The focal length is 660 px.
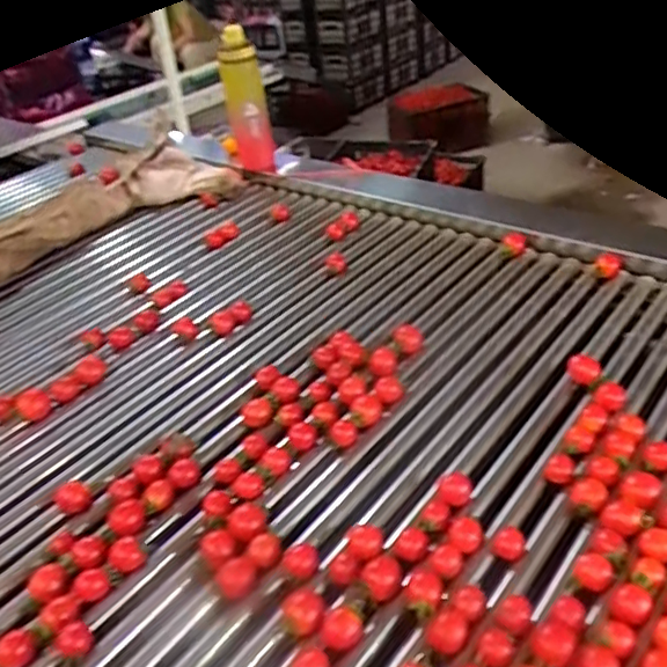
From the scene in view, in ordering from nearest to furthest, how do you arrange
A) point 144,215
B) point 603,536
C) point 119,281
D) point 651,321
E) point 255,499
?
point 603,536
point 255,499
point 651,321
point 119,281
point 144,215

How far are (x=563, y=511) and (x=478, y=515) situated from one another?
70 mm

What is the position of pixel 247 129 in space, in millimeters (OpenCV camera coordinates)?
(-136, -323, 1038)

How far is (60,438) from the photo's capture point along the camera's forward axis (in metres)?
0.69

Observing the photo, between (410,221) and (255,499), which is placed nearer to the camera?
(255,499)

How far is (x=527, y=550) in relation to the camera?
0.52 m

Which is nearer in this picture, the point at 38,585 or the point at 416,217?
the point at 38,585

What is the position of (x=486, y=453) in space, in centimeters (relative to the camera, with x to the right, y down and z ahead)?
(14.6, 11.4, 62.4)

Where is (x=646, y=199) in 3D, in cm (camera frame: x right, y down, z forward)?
(115.0, -49.1, 241.2)

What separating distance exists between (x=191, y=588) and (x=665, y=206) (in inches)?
92.68

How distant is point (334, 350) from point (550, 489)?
0.27m

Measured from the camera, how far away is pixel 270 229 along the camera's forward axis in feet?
3.26

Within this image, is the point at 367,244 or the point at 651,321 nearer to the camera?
the point at 651,321

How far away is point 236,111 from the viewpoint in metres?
1.02

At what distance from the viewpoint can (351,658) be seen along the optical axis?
475 mm

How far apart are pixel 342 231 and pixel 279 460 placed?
0.44 metres

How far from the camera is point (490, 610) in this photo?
48.8 centimetres

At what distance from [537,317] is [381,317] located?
18.3 centimetres

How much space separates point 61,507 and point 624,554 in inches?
19.03

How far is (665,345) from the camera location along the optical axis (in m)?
0.70

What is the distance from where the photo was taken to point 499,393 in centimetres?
68.0

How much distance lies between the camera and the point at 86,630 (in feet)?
1.65

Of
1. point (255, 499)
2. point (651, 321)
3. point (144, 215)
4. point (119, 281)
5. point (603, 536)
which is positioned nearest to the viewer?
point (603, 536)
